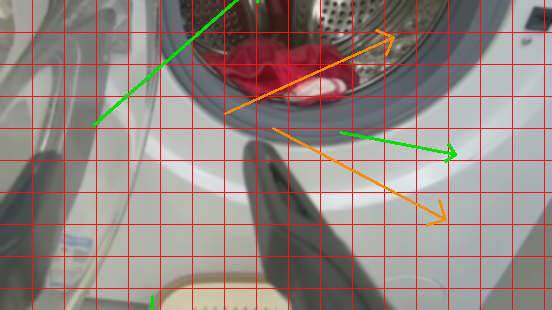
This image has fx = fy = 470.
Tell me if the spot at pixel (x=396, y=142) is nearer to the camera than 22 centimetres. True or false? False
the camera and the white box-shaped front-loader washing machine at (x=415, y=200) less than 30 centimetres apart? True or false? False
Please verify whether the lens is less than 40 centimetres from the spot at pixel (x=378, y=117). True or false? False
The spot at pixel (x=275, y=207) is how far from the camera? It's 8.9 centimetres away.
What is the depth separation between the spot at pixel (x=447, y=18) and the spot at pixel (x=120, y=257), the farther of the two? That's about 8.5 centimetres.
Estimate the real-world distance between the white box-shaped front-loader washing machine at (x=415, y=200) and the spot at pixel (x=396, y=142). 7.0 centimetres or so.
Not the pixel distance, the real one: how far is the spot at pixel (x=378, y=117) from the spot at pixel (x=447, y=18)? Looks like 11.6 centimetres.
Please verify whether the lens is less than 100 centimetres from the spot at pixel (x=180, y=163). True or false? True
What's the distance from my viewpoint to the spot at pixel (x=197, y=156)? About 51.2 centimetres.
